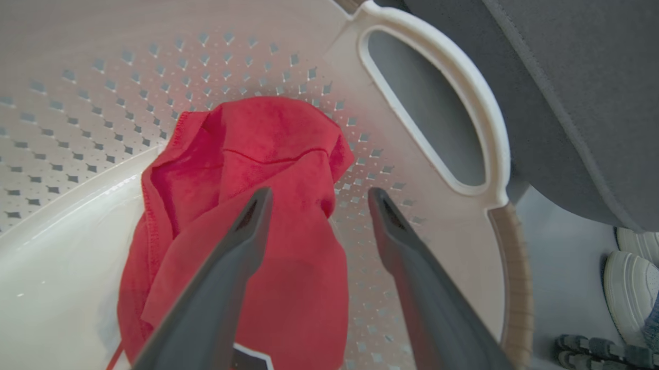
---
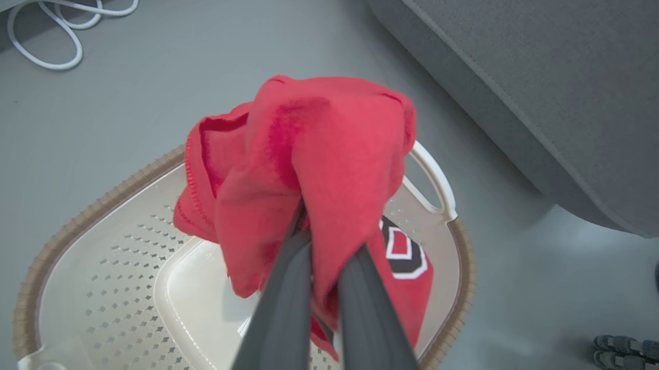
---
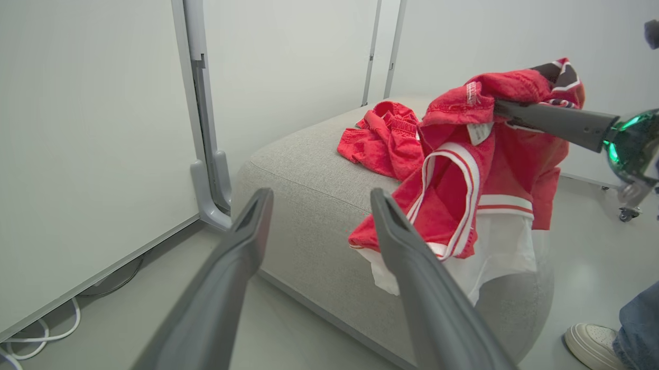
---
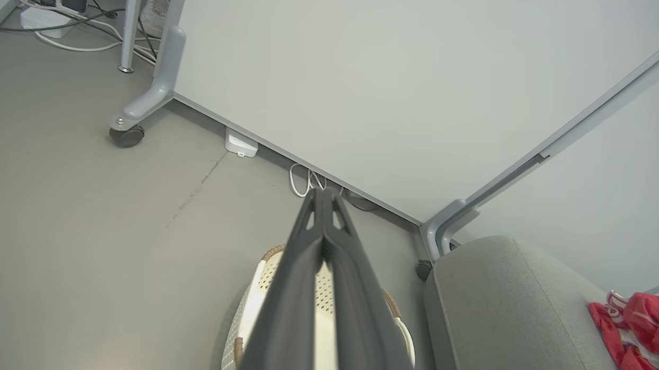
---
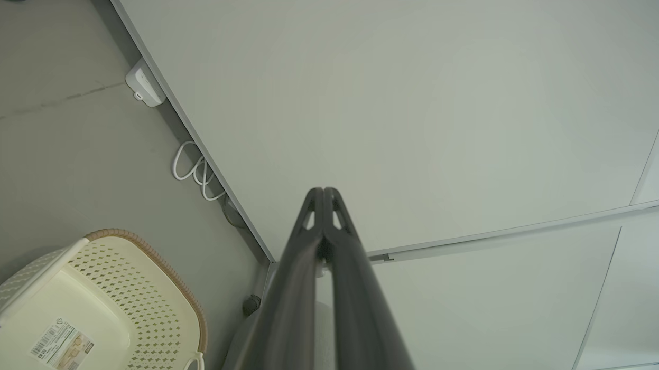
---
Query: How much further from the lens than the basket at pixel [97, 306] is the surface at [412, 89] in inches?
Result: About 6.1 inches further away.
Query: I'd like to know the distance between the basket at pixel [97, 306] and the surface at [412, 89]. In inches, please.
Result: It comes to 29.6 inches.
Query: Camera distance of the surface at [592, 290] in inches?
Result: 37.9 inches.
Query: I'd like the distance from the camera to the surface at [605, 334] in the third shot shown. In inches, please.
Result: The surface at [605, 334] in the third shot shown sits about 20.2 inches away.
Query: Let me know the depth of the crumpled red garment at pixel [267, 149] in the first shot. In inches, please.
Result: 5.3 inches, roughly.
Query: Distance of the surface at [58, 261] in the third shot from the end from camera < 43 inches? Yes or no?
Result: Yes
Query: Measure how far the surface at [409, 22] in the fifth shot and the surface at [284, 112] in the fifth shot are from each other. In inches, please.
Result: Around 13.2 inches.
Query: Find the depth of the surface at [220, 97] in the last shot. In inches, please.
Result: About 24.3 inches from the camera.
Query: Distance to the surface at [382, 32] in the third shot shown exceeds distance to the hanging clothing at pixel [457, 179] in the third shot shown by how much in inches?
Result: Roughly 46.0 inches farther from the camera.
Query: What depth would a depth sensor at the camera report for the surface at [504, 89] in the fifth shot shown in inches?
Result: Its depth is about 22.6 inches.
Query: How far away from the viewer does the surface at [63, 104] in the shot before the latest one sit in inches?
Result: 21.8 inches.
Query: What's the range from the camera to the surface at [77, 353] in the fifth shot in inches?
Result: Roughly 15.2 inches from the viewpoint.
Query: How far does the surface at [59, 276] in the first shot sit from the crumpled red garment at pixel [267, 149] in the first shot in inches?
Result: Close to 6.8 inches.
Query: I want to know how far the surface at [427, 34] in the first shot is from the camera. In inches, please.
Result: 3.5 inches or so.
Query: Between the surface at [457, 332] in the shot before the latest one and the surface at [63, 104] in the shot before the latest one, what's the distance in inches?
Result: Around 40.5 inches, point to point.
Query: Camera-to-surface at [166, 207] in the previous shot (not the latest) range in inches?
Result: Estimated at 21.4 inches.
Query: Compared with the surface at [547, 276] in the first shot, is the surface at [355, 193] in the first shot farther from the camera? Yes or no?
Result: No
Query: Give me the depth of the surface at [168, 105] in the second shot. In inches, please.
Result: 14.1 inches.
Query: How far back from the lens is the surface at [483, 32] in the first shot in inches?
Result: The camera is 9.0 inches from the surface at [483, 32] in the first shot.
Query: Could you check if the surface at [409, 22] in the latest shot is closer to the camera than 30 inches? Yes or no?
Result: Yes
